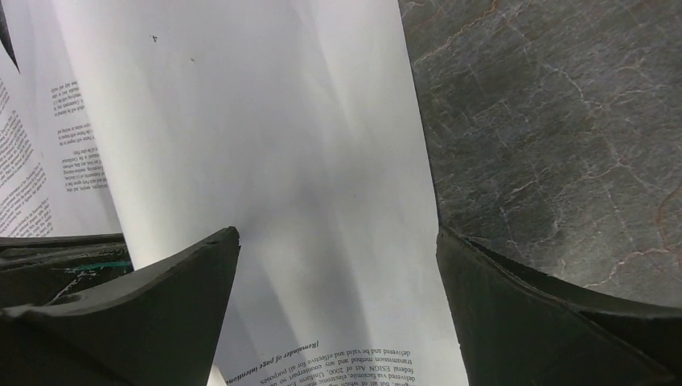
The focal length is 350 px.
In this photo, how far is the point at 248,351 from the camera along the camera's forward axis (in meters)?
0.185

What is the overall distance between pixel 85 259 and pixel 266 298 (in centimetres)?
9.3

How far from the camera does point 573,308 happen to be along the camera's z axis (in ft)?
0.209

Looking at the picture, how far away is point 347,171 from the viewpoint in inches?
6.37

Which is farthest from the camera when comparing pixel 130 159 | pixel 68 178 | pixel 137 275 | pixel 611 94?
pixel 68 178

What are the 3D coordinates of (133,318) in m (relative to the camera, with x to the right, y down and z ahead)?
(-0.044, 0.027, 0.074)

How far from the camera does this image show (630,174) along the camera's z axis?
0.408ft

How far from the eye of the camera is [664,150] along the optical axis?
0.120 metres

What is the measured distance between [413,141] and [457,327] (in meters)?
0.077

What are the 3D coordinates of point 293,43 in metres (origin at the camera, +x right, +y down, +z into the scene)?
(-0.021, -0.071, 0.162)

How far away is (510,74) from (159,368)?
152 mm

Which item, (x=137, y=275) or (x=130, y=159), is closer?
(x=137, y=275)

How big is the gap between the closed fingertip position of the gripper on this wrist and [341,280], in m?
0.032

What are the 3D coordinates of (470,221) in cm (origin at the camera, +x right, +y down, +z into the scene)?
(5.6, 1.2, 14.8)

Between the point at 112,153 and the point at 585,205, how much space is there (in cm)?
22.5

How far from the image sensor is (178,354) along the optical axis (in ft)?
0.311

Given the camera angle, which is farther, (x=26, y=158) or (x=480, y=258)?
(x=26, y=158)

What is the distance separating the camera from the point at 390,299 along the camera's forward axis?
0.163 metres

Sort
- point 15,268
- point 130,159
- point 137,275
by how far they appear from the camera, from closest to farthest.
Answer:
point 137,275 < point 15,268 < point 130,159

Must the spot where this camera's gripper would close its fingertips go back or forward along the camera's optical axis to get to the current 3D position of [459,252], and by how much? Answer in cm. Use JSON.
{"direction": "back", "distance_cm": 2.8}

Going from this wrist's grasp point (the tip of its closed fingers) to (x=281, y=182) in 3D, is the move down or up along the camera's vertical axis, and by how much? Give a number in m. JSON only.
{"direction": "up", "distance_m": 0.023}

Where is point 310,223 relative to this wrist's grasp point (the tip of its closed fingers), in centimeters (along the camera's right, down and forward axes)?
(-1.3, -0.3, 2.1)

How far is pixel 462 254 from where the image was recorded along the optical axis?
11.9cm

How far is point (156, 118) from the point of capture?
18.0 centimetres

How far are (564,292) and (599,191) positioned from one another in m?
0.073

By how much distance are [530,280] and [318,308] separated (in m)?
0.112

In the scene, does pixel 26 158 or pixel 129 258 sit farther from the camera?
pixel 26 158
